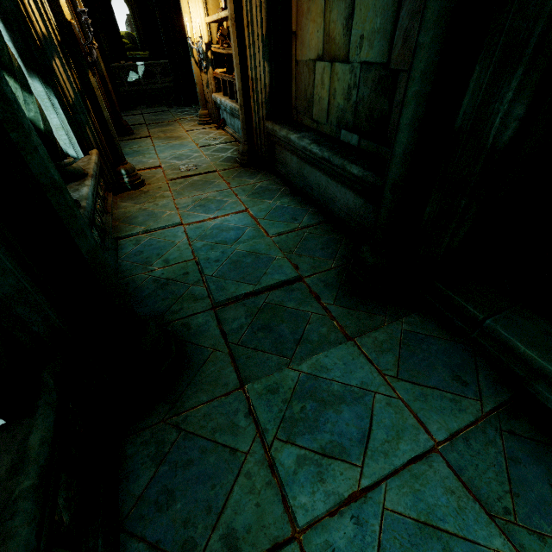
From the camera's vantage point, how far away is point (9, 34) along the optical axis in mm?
3102

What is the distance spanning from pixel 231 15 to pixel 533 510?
6430mm

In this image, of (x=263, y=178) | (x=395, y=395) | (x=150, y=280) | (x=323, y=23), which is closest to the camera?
(x=395, y=395)

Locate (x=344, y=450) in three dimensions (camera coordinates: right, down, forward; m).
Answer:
(0.43, 1.10, 1.74)

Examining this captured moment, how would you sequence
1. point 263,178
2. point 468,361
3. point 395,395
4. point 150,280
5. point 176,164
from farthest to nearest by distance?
point 176,164, point 263,178, point 150,280, point 468,361, point 395,395

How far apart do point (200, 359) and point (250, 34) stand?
497cm

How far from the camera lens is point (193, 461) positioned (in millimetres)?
1759

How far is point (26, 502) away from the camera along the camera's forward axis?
1.00 metres

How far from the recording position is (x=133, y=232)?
12.6 ft

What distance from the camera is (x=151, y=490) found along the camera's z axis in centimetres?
166

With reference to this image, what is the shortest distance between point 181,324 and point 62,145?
338 cm

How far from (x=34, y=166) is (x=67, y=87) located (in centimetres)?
382

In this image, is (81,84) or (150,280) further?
(81,84)

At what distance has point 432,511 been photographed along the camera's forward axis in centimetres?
153

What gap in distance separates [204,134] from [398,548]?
8829 millimetres

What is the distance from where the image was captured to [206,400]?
2.05m

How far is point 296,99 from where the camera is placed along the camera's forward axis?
4805 millimetres

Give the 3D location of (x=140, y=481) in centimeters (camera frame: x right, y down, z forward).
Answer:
(-83, 126, 169)

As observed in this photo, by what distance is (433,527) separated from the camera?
1.48m

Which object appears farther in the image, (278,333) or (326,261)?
(326,261)

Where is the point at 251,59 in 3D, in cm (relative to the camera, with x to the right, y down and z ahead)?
(-41, -359, 457)

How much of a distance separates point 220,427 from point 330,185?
11.1 ft

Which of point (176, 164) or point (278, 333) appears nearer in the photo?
point (278, 333)
